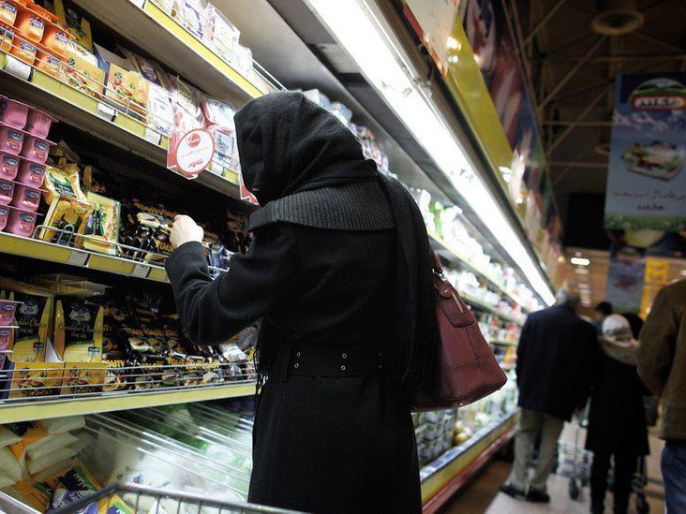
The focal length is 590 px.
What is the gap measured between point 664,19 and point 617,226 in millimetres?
4129

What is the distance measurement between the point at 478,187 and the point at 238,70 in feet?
7.33

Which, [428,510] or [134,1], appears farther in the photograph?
[428,510]

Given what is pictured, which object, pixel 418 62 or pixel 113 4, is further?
pixel 418 62

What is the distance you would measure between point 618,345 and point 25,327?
459 centimetres

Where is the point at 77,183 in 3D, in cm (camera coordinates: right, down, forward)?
(-72, -20, 156)

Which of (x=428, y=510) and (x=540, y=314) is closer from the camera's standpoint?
(x=428, y=510)

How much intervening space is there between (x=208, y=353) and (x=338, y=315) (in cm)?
89

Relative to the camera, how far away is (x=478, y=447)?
517 centimetres

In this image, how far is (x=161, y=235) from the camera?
5.95 ft

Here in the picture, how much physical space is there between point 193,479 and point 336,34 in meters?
1.56

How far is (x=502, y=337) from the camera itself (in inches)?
299

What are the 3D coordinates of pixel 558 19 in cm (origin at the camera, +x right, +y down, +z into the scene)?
(319, -354, 891)

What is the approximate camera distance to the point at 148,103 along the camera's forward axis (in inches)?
67.4

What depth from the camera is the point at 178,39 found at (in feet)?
5.39

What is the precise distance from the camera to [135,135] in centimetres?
155

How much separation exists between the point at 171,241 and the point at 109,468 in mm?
823

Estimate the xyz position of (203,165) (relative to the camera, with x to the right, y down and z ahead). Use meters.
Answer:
(-0.41, -0.27, 1.70)

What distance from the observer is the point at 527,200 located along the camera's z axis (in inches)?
237

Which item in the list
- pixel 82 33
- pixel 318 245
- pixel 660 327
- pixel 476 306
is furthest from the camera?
pixel 476 306

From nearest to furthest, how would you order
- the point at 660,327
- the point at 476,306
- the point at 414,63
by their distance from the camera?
1. the point at 414,63
2. the point at 660,327
3. the point at 476,306

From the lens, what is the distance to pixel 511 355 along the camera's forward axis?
8.18 meters

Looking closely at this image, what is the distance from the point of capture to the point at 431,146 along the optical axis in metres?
3.06
